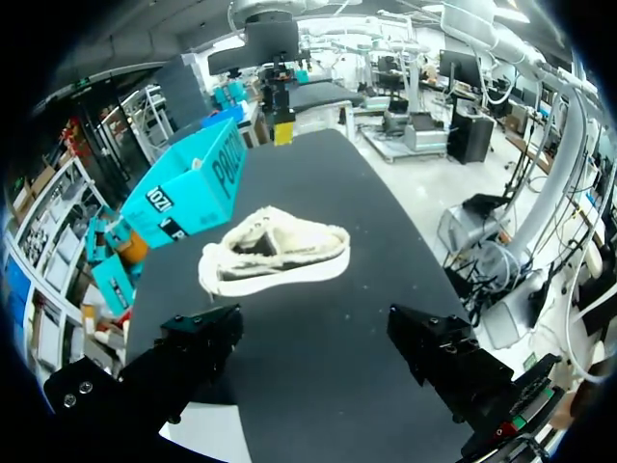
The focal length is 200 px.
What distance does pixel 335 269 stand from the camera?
0.309 metres

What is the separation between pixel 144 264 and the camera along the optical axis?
419 millimetres

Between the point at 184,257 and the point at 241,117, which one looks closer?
the point at 184,257

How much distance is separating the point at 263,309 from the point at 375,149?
2.089 m

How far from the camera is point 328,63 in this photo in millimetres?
3147

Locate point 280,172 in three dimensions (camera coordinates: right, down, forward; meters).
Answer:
(-0.096, -0.183, 0.553)

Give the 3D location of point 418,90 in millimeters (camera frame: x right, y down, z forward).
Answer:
(1079, -1509, 1484)

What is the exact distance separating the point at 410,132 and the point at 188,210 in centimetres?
199.9

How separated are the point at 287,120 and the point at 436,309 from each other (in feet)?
1.067

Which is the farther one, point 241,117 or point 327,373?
point 241,117

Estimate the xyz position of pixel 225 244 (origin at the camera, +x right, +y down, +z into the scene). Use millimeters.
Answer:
(-137, 12, 294)

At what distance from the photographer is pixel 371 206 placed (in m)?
0.405

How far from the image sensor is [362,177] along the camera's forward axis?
47.7 centimetres

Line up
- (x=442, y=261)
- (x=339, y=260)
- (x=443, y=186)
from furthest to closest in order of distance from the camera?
1. (x=443, y=186)
2. (x=442, y=261)
3. (x=339, y=260)

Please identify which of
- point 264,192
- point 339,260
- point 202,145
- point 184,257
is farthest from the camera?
point 202,145

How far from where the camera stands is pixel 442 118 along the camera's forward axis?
1.791 metres

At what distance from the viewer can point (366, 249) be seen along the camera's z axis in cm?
34.2

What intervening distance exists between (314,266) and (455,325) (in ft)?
0.781

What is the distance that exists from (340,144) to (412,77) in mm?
1756

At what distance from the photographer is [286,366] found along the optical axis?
0.786 ft

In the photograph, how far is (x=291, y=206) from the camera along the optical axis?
0.445m

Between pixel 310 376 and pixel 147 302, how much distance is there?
40.4 cm

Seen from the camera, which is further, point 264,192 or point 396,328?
point 264,192
